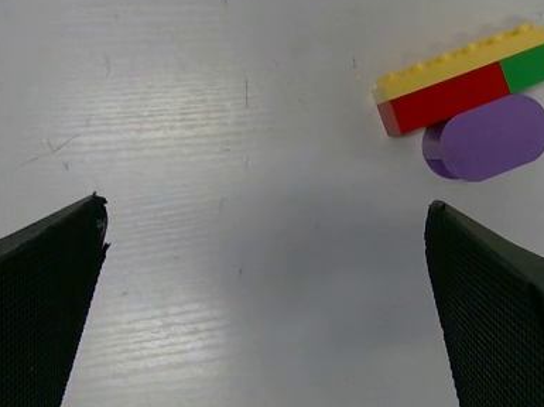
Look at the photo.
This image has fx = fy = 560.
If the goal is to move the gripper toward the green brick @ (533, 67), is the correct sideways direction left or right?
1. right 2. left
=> 1
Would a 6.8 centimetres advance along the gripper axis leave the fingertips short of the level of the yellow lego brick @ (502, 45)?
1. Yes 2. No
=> 1
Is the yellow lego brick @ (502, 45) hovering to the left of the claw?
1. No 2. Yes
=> 1
